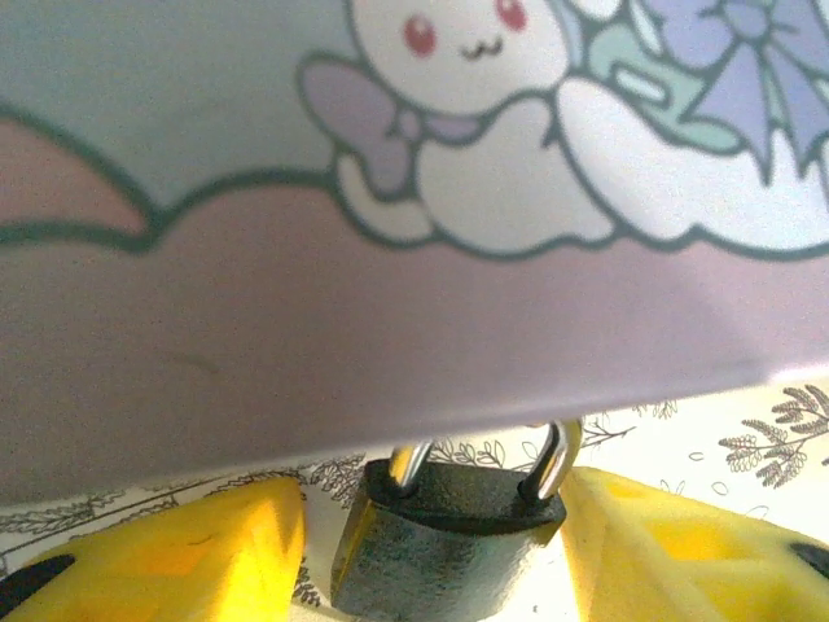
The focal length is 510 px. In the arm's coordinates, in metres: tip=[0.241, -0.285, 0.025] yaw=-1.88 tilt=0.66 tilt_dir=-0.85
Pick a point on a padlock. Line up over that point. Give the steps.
Padlock: at (442, 541)
Where the gripper would land: (428, 496)
Gap right in the picture ≈ -0.007 m, ignoring height (the point only appears right of the landing spot because of the viewpoint)
Gap up in the picture ≈ -0.001 m
Picture right, in the arm's axes = (cos(yaw), sin(yaw)) = (cos(-1.88), sin(-1.88)) = (-0.304, -0.953)
Picture up, in the arm's axes = (-sin(yaw), cos(yaw)) = (0.953, -0.304)
Move = gap right × picture right + gap up × picture up = -0.007 × (-0.304, -0.953) + (-0.001) × (0.953, -0.304) = (0.001, 0.007) m
Target = tip + move = (0.241, -0.285) + (0.001, 0.007) = (0.242, -0.278) m
Distance to move = √(0.001² + 0.007²) = 0.007 m
Lined up before the move (within 0.02 m)? 0.007 < 0.02, so yes
